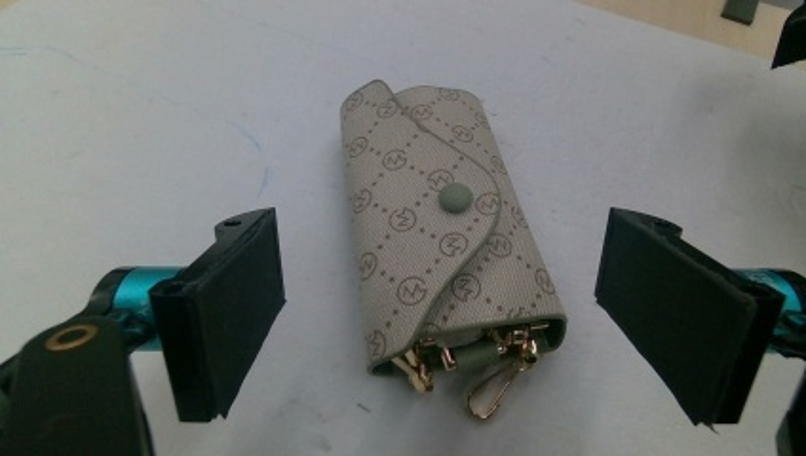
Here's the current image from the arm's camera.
[request] Across, is the grey-green pouch bigger than 0.03 m?
[reply] Yes
